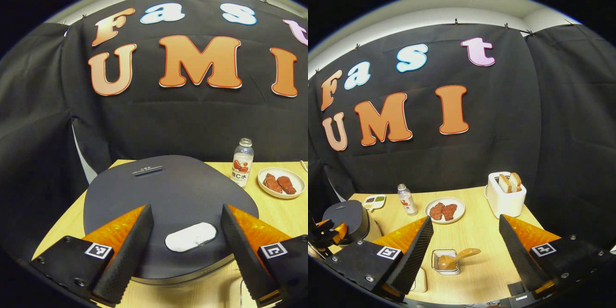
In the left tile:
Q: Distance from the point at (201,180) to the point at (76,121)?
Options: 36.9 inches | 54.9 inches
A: 36.9 inches
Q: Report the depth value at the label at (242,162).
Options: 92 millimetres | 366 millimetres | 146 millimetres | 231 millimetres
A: 366 millimetres
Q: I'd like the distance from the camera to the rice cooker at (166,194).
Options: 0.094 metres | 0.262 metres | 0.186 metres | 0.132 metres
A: 0.186 metres
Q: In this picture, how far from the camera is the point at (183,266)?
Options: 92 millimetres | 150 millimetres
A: 92 millimetres
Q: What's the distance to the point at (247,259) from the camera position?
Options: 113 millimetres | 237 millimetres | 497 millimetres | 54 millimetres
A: 54 millimetres
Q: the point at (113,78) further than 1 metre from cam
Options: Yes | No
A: No
